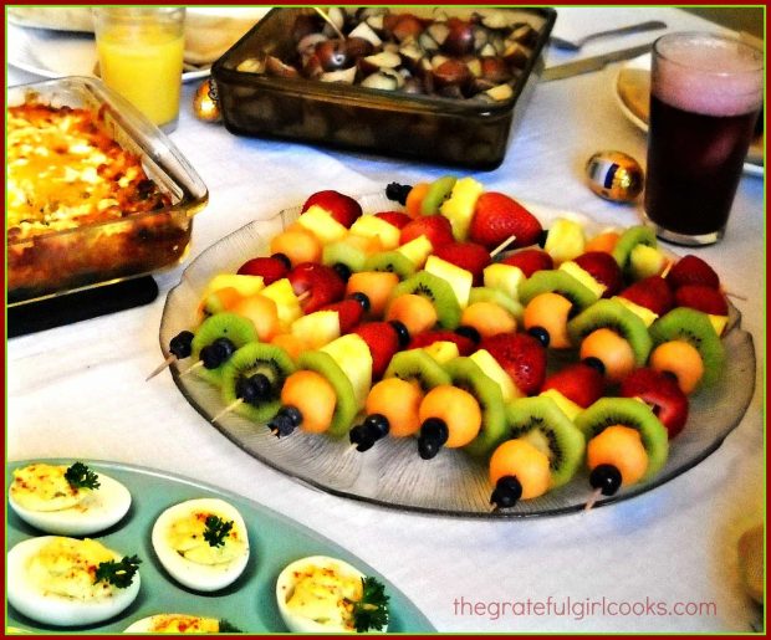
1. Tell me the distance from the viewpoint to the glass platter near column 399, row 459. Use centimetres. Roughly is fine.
Close to 77 centimeters.
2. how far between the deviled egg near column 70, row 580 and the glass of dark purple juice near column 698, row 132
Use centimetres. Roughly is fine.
I'd say 49 centimeters.
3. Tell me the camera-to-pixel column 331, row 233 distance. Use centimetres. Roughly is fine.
Close to 91 centimeters.
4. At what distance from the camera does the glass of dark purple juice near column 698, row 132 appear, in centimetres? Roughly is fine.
Around 93 centimeters.
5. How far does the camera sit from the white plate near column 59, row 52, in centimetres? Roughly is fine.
116 centimeters.
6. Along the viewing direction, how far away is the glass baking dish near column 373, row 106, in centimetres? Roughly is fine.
Roughly 101 centimeters.
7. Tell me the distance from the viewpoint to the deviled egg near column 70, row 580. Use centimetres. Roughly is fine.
Depth: 69 centimeters.
